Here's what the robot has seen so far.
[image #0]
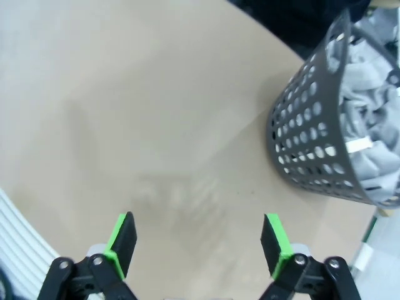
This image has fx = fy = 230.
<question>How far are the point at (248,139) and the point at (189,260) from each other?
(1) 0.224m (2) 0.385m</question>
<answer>1</answer>
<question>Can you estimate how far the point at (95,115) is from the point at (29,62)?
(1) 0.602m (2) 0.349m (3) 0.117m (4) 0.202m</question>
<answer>4</answer>
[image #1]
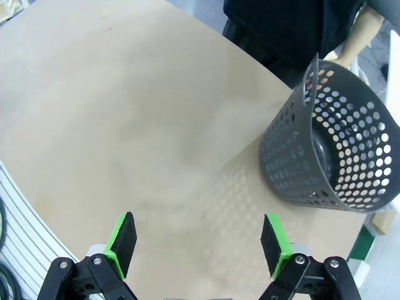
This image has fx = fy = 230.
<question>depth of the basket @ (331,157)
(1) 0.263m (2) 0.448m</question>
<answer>2</answer>
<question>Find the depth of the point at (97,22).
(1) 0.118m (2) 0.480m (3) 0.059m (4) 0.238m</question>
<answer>2</answer>
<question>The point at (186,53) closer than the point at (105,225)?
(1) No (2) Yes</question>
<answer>1</answer>
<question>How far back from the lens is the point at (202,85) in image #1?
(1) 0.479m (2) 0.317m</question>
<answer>1</answer>
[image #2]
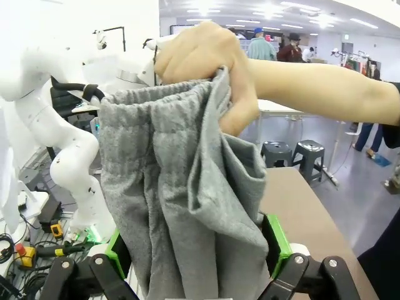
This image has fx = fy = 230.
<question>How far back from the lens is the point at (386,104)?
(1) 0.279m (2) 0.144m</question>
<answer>1</answer>
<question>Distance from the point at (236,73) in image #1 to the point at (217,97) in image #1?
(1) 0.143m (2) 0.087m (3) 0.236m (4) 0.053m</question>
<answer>2</answer>
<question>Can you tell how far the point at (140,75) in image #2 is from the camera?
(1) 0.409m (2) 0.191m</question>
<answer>1</answer>
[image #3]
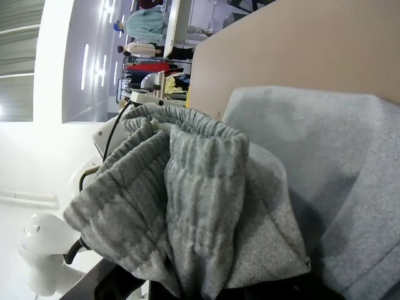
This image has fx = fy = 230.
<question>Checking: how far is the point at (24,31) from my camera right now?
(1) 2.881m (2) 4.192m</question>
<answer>1</answer>
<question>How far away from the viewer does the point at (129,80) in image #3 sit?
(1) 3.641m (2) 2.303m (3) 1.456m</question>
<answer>1</answer>
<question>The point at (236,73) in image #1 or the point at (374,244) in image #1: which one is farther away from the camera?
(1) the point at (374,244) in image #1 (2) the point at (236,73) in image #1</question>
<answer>1</answer>
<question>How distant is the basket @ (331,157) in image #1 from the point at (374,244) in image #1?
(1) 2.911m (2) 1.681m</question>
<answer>2</answer>
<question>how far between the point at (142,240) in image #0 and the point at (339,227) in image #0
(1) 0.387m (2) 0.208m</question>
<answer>1</answer>
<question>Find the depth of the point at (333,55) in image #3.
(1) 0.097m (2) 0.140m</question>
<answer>2</answer>
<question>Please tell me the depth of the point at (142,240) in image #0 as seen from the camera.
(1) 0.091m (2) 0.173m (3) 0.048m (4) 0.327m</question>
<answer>4</answer>
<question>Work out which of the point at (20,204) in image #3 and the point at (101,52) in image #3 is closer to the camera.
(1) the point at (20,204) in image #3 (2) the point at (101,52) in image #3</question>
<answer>1</answer>
